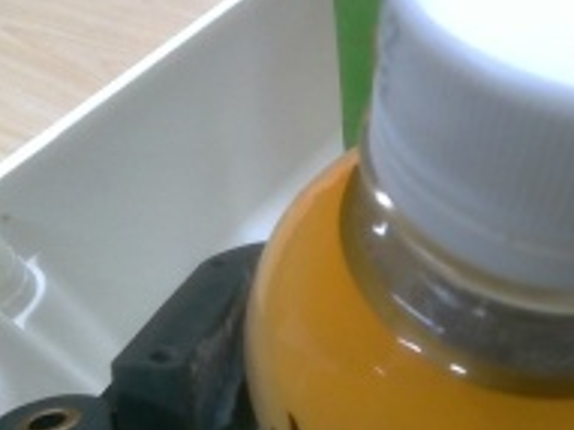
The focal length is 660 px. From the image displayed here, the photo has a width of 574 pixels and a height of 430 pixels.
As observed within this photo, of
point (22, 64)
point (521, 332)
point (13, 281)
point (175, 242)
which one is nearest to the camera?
point (521, 332)

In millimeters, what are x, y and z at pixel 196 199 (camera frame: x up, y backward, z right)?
(5, -227, -28)

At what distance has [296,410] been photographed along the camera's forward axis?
66 mm

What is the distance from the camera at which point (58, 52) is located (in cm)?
36.1

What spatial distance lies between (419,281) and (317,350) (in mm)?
13

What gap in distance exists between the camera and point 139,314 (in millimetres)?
225

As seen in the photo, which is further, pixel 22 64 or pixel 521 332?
pixel 22 64

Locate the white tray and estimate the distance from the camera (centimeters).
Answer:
[142, 181], 20.8 centimeters

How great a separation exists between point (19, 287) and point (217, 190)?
0.249ft

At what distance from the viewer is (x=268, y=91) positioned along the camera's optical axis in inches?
9.31

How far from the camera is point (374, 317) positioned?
6.2 cm

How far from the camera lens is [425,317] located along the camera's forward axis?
0.060 metres

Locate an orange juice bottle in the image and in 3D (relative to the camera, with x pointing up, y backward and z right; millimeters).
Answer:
[503,377], at (-15, -58, 20)

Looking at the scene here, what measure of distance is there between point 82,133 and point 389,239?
0.467 feet

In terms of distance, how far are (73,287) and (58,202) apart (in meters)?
0.027

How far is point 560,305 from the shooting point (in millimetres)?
54

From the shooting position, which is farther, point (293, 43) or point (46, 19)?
point (46, 19)

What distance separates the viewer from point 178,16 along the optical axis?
368mm

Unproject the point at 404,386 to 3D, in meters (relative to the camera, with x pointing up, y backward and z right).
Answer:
(-0.016, -0.060, 0.011)
